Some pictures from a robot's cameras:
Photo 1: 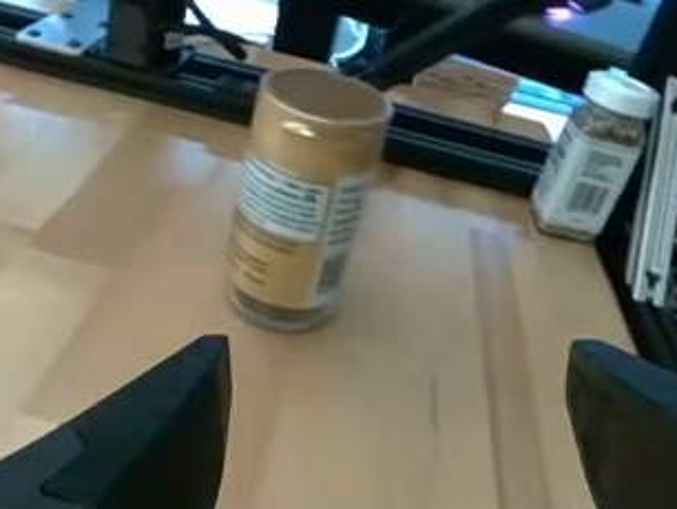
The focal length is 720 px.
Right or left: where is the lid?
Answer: Right
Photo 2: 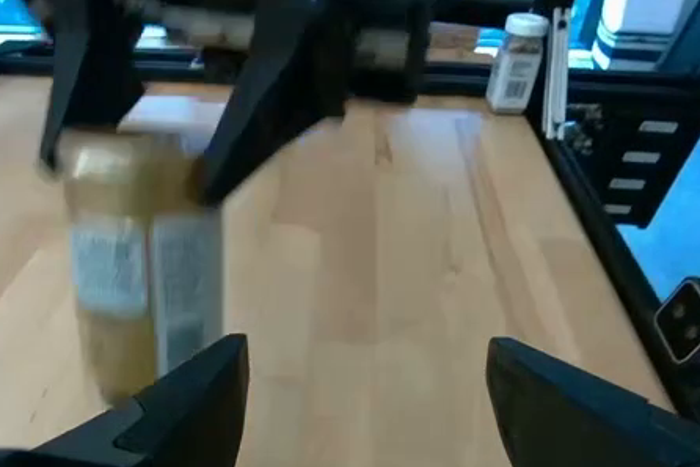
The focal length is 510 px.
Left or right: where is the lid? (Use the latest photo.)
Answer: Left
